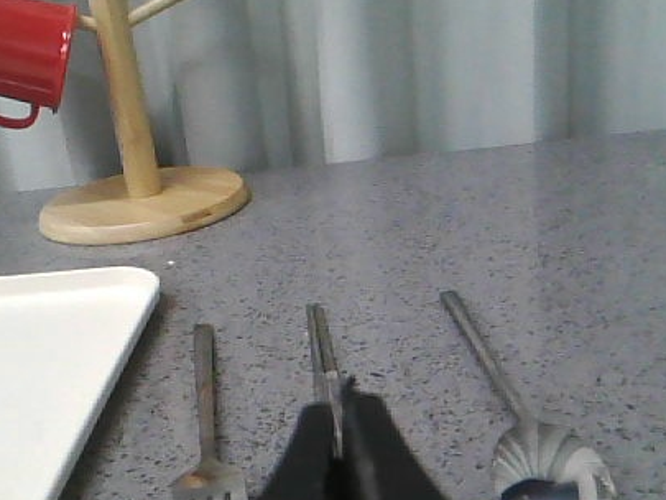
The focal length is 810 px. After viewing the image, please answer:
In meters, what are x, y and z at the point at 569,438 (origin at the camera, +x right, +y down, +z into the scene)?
(0.080, 0.063, 0.276)

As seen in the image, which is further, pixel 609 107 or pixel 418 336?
pixel 609 107

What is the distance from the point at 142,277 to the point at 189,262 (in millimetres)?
50

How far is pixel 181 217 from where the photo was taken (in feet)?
1.755

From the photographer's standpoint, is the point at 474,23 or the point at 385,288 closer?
the point at 385,288

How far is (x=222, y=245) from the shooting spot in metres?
0.508

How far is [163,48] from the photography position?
0.640 meters

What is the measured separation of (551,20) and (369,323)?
0.365 meters

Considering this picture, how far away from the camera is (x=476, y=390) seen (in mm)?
326

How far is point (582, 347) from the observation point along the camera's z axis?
34.9 centimetres

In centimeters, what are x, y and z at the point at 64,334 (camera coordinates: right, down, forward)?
(-13.4, 4.2, 40.5)

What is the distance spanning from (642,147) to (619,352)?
32.8cm

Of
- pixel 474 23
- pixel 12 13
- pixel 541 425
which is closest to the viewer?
pixel 541 425

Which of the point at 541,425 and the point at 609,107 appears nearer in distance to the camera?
the point at 541,425

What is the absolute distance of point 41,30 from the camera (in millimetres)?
501

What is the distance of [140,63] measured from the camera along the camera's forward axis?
0.644 meters

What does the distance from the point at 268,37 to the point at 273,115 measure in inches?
2.50

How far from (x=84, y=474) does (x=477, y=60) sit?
473mm

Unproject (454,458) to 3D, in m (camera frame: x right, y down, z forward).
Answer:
(0.043, 0.073, 0.288)

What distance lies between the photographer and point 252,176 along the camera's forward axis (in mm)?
650

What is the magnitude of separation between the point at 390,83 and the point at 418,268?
0.250 m

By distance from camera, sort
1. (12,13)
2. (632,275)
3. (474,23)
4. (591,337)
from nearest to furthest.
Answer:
(591,337) < (632,275) < (12,13) < (474,23)

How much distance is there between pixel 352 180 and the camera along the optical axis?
615 millimetres
